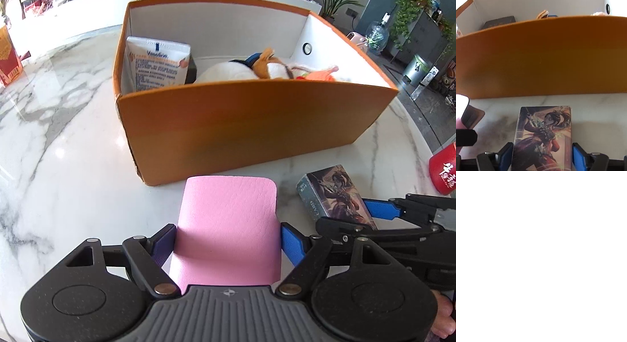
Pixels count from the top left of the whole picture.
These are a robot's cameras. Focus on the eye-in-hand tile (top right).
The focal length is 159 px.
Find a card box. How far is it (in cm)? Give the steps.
Position in the image: (544, 146)
Edges: (513, 145), (571, 146)
Size in the image = sqrt((571 - 513)^2 + (146 - 145)^2) = 58 px
Actual size: about 5.1 cm
Depth = focal length * actual size / size in the image = 159 * 5.1 / 58 = 14.0 cm
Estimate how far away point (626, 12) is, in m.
0.172
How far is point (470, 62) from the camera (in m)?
0.172
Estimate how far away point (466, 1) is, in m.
0.249
